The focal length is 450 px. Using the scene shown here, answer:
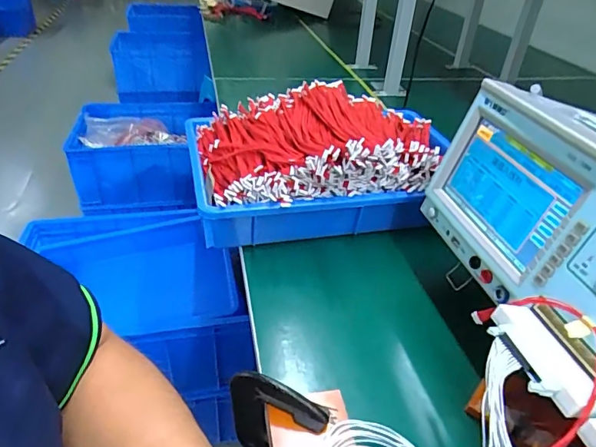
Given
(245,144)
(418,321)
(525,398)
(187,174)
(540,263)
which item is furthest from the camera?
(187,174)

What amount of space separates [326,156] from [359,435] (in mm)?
324

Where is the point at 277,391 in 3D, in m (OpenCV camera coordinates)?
(-0.019, 0.153, 0.411)

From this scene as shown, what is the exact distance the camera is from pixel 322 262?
635mm

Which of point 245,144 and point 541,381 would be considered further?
point 245,144

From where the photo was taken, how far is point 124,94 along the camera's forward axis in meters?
2.360

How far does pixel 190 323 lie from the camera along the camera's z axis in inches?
34.92

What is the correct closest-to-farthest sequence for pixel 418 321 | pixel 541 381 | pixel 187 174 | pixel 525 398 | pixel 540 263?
1. pixel 541 381
2. pixel 540 263
3. pixel 525 398
4. pixel 418 321
5. pixel 187 174

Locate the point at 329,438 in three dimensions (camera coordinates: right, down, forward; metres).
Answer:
(0.028, 0.191, 0.402)

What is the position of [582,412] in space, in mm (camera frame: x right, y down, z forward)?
(200, 133, 317)

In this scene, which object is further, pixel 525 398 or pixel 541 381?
pixel 525 398

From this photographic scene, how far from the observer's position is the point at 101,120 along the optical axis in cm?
161.1

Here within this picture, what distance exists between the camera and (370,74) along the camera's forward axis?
1.244 m

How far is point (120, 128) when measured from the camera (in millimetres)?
1667

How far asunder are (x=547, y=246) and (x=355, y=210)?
0.269 metres

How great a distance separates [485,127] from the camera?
476 millimetres

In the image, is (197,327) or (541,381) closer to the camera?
(541,381)

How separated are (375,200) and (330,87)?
24.7 centimetres

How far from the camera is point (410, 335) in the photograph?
58.2 centimetres

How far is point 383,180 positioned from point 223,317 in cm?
44.6

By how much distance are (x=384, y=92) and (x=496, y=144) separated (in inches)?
28.07

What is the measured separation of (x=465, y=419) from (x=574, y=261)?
186 millimetres

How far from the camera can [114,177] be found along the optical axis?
1.502m
